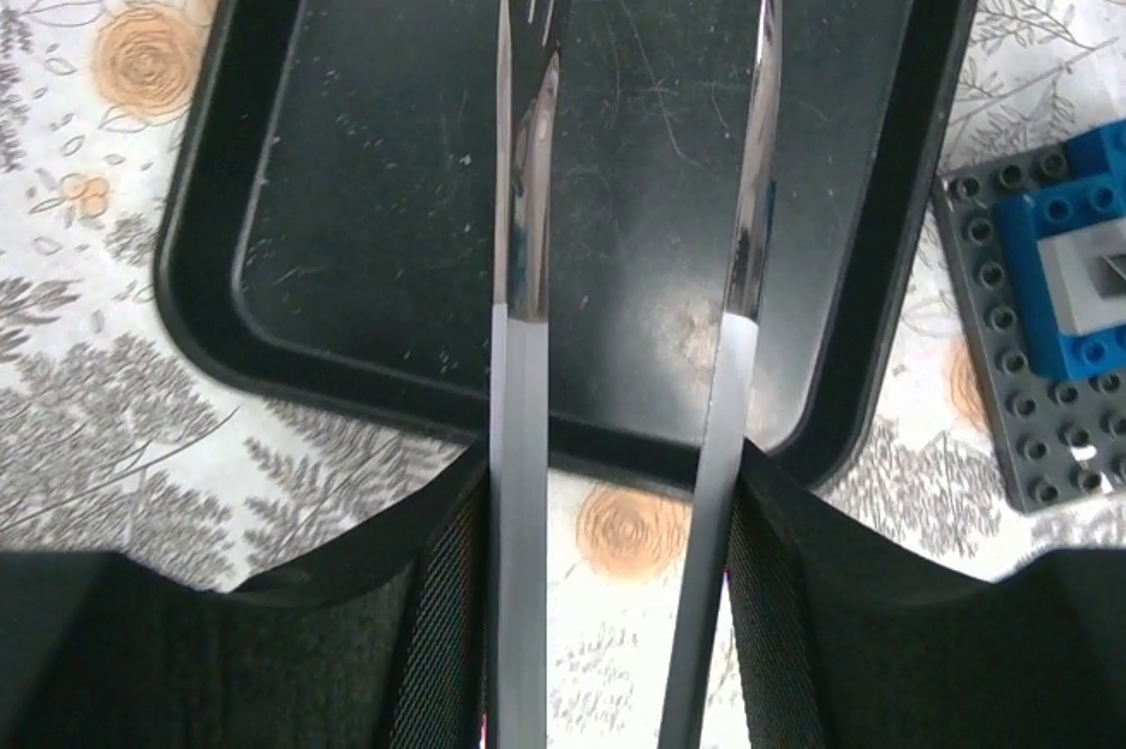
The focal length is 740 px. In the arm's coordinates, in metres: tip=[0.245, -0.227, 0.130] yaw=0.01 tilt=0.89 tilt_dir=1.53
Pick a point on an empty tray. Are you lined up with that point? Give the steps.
Empty tray: pixel (636, 182)
Going straight down, the gripper lands at: (603, 401)
Gap right in the picture ≈ 0.011 m
Gap up in the picture ≈ 0.079 m
Picture right, in the arm's axes = (cos(yaw), sin(yaw)) = (cos(0.01), sin(0.01)) = (1.000, 0.010)
Picture up, in the arm's axes = (-sin(yaw), cos(yaw)) = (-0.010, 1.000)
Move = gap right * picture right + gap up * picture up = 0.011 * (1.000, 0.010) + 0.079 * (-0.010, 1.000) = (0.010, 0.079) m
Target = tip + move = (0.245, -0.227) + (0.010, 0.079) = (0.255, -0.148) m
Distance to move = sqrt(0.010^2 + 0.079^2) = 0.080 m
Lined up (within 0.02 m)? 0.080 >= 0.02, so no
